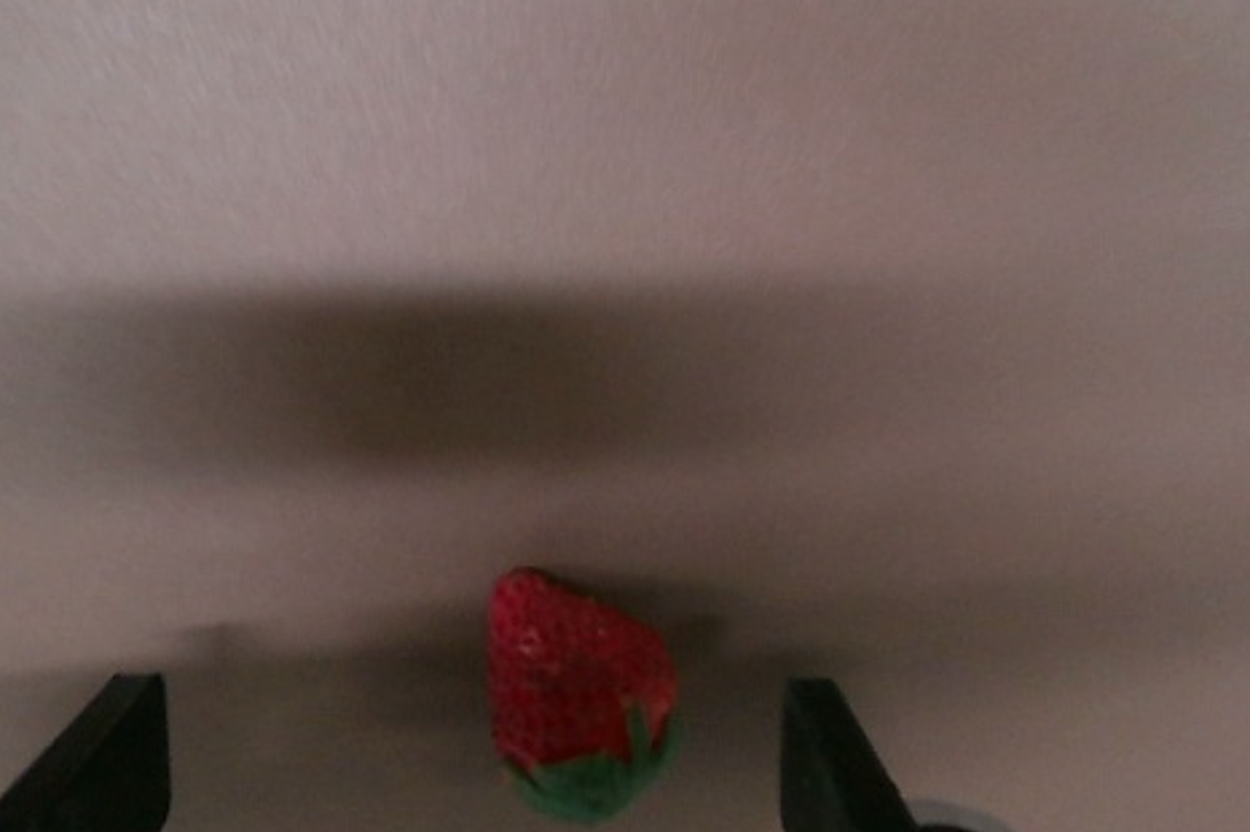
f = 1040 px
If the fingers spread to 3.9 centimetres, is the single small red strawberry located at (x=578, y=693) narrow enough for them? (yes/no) Yes.
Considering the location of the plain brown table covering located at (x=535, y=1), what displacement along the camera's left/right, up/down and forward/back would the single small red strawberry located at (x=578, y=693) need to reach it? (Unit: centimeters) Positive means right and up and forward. -0.6, 10.4, 1.3
